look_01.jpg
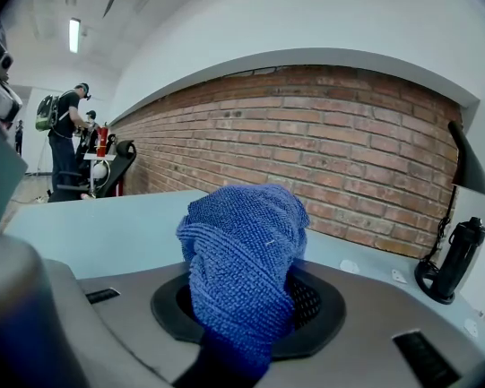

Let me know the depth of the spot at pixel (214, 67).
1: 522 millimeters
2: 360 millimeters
1
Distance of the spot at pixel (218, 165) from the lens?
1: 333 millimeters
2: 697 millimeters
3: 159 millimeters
2
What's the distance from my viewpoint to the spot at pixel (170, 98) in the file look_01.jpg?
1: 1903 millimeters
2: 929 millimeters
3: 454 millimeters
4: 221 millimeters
2
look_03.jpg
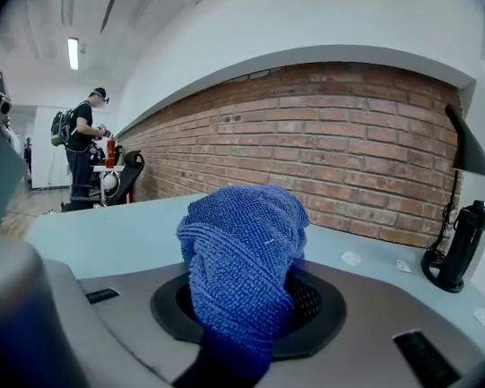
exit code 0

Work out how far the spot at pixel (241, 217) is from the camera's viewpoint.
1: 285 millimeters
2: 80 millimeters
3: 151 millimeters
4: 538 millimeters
2
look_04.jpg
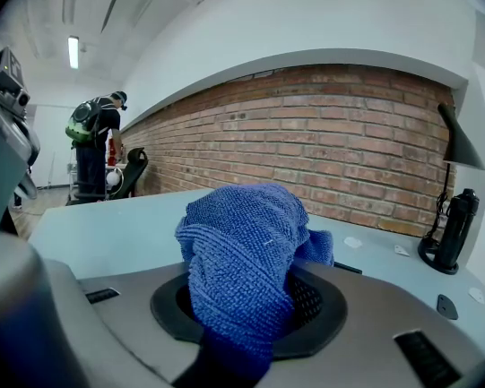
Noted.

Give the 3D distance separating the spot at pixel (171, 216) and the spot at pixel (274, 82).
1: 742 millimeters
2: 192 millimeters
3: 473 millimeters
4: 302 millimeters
1
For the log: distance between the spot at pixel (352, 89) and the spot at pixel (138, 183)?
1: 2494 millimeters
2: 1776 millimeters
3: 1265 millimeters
1
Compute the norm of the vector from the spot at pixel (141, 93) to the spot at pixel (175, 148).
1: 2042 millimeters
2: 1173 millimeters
2
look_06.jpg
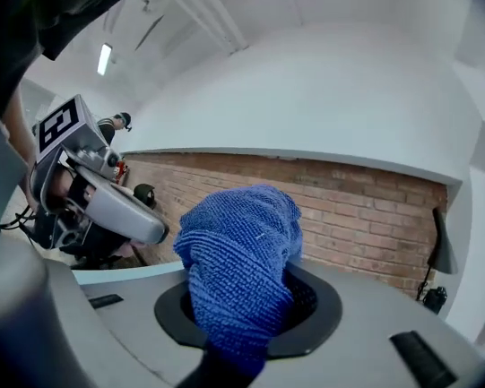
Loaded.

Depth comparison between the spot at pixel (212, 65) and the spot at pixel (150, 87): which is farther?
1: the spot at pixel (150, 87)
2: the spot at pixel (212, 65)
1
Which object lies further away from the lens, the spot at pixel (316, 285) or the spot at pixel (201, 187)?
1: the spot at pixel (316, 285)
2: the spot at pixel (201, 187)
2
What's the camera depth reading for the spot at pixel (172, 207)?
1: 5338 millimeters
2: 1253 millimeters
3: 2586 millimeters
2
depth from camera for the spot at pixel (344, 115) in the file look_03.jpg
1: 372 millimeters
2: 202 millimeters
1
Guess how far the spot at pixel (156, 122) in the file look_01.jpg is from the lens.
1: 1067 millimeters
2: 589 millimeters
1
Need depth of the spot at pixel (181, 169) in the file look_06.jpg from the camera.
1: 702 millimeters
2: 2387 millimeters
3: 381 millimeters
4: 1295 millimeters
4
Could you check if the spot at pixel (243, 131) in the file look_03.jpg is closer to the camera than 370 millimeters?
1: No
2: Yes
1
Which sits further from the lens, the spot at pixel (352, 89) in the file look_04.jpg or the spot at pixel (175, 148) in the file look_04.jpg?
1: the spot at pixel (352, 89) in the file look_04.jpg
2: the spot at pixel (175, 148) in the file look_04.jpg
2
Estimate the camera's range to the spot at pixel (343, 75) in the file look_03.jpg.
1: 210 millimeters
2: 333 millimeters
2
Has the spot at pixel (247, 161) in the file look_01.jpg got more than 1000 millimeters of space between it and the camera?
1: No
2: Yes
1
